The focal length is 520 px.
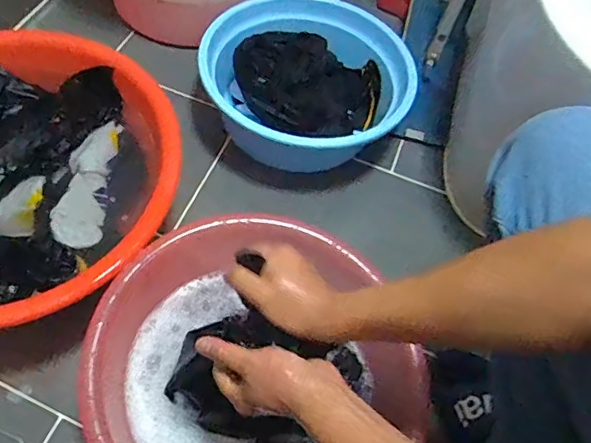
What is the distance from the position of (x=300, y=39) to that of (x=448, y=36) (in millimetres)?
313

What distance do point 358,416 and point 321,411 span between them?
0.101ft

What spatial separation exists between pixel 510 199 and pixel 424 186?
485 mm

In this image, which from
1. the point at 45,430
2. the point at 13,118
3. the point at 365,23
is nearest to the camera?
the point at 45,430

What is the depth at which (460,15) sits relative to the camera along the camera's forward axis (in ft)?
3.410

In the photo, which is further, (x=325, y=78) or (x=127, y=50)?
(x=127, y=50)

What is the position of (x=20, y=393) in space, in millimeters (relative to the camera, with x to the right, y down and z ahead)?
(-382, 239, 683)

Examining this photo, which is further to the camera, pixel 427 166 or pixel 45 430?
pixel 427 166

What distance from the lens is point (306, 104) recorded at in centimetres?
95.7

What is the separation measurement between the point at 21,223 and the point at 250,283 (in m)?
0.399

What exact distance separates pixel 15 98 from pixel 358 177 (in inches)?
24.06

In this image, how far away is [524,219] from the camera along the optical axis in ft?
1.726

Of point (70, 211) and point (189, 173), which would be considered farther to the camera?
point (189, 173)

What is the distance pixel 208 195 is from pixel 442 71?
1.826 feet

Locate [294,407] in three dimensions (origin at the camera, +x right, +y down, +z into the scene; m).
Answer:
(-0.003, 0.162, 0.461)

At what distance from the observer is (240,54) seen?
918 mm

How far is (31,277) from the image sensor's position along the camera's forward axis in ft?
2.131

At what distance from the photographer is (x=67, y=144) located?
0.778 m

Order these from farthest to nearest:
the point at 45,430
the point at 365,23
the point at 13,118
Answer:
1. the point at 365,23
2. the point at 13,118
3. the point at 45,430

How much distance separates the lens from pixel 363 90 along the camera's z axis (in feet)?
3.288

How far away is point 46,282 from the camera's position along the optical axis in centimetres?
64.7

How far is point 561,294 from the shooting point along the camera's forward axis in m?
0.394

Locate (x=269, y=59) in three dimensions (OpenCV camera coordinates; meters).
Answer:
(-0.049, -0.296, 0.937)
